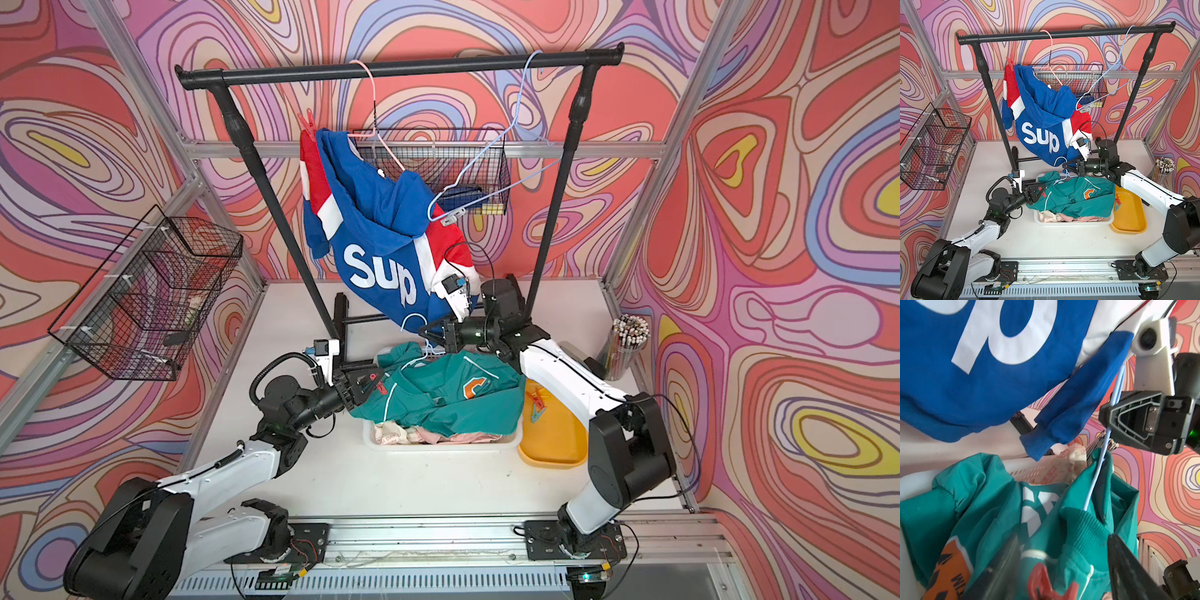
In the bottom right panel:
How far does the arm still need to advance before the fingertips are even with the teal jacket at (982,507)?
About 6.1 cm.
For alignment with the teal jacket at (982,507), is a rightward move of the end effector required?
Nope
